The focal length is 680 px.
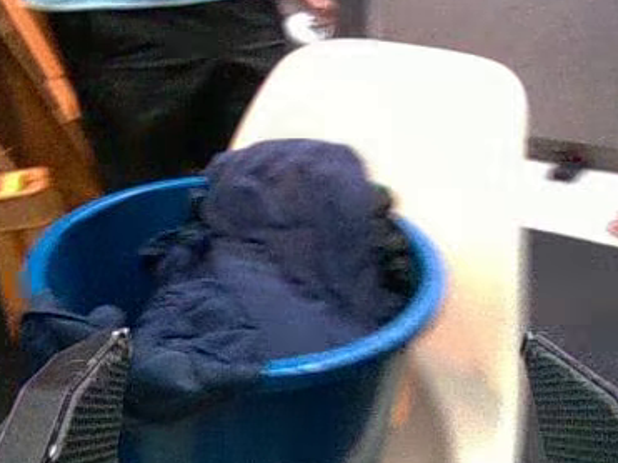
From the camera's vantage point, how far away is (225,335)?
0.484 m

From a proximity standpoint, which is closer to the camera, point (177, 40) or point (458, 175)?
point (458, 175)

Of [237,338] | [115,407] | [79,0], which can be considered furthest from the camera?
[79,0]

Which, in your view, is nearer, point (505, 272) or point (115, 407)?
point (115, 407)

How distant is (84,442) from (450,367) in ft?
1.769

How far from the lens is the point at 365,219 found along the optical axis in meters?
0.520

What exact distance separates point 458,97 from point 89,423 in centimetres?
59.2

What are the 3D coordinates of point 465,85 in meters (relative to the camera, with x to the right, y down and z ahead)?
(0.143, -0.133, 0.636)

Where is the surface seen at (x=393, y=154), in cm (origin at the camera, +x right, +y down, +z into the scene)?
(7.9, -7.2, 64.1)

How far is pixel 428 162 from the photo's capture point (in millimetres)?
629

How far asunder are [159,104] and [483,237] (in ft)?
2.114

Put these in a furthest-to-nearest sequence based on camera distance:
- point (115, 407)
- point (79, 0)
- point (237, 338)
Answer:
point (79, 0) → point (237, 338) → point (115, 407)

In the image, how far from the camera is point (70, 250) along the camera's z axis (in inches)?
20.66

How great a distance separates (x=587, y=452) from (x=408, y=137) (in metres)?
0.563

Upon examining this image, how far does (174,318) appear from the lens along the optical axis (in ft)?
1.696

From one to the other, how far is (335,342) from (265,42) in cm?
76.1

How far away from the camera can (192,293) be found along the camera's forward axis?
526 mm

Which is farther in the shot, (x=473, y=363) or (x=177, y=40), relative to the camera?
(x=177, y=40)

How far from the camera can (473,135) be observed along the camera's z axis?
62.2 centimetres

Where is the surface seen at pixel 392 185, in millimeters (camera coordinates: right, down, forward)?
(76, -42, 633)

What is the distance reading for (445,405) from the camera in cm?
59.0

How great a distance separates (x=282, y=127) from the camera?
26.68 inches

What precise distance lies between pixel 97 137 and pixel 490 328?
2.538ft
